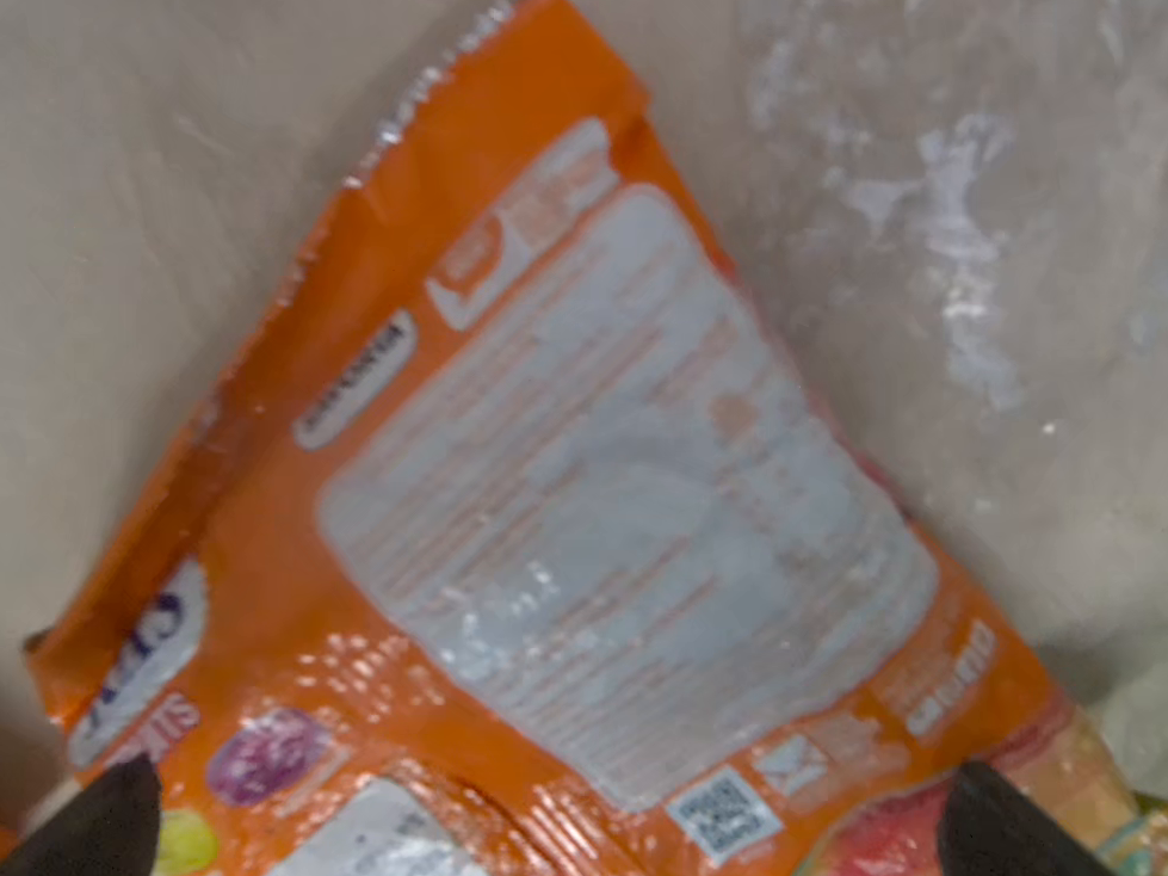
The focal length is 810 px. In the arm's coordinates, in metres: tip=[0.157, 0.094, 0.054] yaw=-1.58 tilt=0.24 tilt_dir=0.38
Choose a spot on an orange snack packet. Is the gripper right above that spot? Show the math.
Orange snack packet: at (549, 666)
Where the gripper would land: (549, 730)
Error right in the image ≈ 0.000 m
Error up in the image ≈ 0.009 m
Image right, in the arm's axes = (cos(yaw), sin(yaw)) = (cos(-1.58), sin(-1.58)) = (-0.009, -1.000)
Image up, in the arm's axes = (-sin(yaw), cos(yaw)) = (1.000, -0.009)
Move = error right × image right + error up × image up = 0.000 × (-0.009, -1.000) + 0.009 × (1.000, -0.009) = (0.009, 0.000) m
Target = tip + move = (0.157, 0.094) + (0.009, 0.000) = (0.166, 0.094) m
Distance to move = √(0.009² + 0.000²) = 0.009 m
Lined up (within 0.02 m)? 0.009 < 0.02, so yes
